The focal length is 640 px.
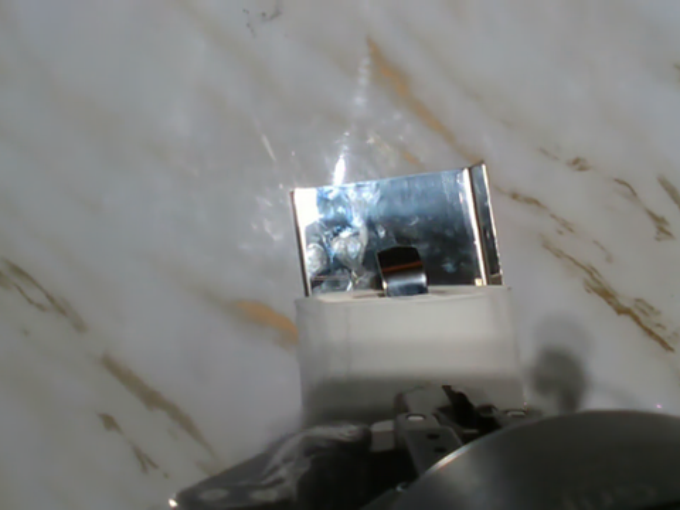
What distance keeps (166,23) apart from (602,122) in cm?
23.9

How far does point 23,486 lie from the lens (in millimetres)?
333

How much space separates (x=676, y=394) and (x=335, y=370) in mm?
209

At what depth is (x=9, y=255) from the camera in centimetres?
33.8

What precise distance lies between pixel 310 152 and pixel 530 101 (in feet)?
0.395

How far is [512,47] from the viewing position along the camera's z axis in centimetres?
34.7

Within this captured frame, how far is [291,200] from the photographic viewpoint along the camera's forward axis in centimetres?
34.2

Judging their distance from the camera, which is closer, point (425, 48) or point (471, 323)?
point (471, 323)

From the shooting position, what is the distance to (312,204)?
0.340m

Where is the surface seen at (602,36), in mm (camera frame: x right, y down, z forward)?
(141, -117, 348)

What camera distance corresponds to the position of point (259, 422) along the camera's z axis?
337 millimetres

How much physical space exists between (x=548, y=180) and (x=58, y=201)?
0.261 meters

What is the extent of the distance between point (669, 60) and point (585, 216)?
9.5 cm

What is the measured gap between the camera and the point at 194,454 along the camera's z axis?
33.5 centimetres

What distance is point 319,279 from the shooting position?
1.105ft

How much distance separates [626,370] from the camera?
0.342 meters

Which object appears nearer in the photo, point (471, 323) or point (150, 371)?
point (471, 323)

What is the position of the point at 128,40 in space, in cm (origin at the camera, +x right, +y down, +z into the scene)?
(-11.3, -11.5, 34.4)

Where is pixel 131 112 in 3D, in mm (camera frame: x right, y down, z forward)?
(-111, -76, 342)

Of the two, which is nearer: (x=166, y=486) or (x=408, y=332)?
(x=408, y=332)
